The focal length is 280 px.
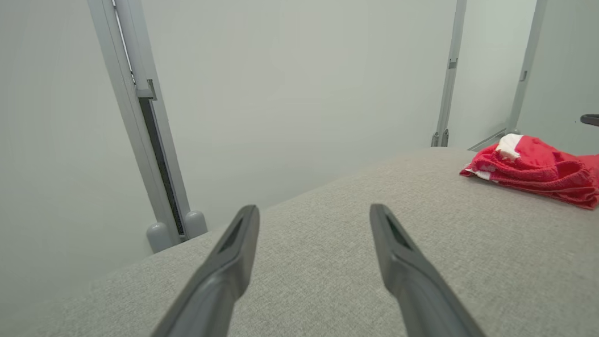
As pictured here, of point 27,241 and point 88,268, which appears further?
point 88,268

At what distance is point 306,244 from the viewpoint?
276mm

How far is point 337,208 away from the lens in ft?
1.152

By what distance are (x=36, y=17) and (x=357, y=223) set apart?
502 mm

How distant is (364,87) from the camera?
801 mm

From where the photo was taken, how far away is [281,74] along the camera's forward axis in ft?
2.087

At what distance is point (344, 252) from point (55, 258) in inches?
20.13

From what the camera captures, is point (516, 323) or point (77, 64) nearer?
point (516, 323)

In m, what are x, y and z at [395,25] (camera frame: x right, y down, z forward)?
(0.271, -0.404, 0.796)

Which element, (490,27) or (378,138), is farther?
(490,27)

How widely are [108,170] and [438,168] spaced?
572 mm

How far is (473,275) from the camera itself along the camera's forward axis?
21.7 centimetres

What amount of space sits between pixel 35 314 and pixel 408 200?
0.394 metres

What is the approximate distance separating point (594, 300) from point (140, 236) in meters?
0.657

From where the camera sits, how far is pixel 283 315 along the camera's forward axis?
193mm

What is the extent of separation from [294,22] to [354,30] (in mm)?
184

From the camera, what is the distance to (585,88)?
2.612 feet

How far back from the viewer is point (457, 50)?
0.997m

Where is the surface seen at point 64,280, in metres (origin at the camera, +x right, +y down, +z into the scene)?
(-0.413, 0.197, 0.491)

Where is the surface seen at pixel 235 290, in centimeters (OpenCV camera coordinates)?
(-1.8, 3.5, 7.8)

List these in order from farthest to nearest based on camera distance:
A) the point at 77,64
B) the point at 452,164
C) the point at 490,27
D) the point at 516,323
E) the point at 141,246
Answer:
the point at 490,27, the point at 141,246, the point at 452,164, the point at 77,64, the point at 516,323

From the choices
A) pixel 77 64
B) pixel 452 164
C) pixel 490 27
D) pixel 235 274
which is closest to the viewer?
pixel 235 274

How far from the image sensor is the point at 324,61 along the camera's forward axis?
27.36 inches
